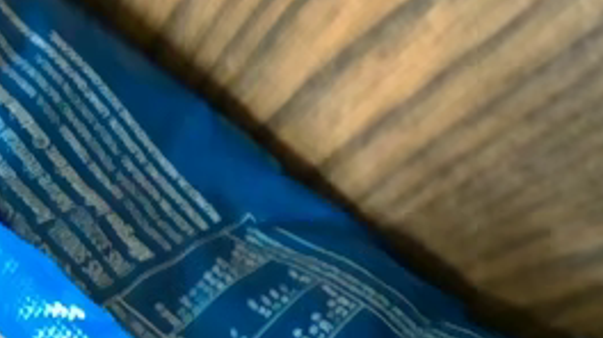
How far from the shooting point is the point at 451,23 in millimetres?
81

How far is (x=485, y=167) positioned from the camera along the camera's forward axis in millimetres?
85

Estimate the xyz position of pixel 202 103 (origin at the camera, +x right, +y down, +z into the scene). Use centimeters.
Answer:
(-1.4, -1.0, 10.9)

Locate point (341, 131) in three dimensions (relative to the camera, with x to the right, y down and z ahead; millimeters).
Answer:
(6, -5, 100)

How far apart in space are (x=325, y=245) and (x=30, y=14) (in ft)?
0.18

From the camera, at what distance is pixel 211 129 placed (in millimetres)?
106

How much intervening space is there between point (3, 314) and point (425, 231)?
0.187 feet

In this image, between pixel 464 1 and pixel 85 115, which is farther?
pixel 85 115

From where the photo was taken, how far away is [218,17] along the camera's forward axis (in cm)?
10.8

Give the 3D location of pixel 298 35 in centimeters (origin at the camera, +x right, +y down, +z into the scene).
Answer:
(0.0, -1.7, 9.8)

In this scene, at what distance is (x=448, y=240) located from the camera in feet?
0.31

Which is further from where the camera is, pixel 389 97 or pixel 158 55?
pixel 158 55

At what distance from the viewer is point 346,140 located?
0.328 feet

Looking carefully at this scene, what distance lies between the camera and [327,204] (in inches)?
4.11

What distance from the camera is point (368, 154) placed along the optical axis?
98mm

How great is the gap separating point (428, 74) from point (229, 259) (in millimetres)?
34

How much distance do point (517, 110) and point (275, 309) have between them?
0.121 ft

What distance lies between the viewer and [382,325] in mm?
89

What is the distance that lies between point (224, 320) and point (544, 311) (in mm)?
39

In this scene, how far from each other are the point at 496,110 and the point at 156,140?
4.7cm
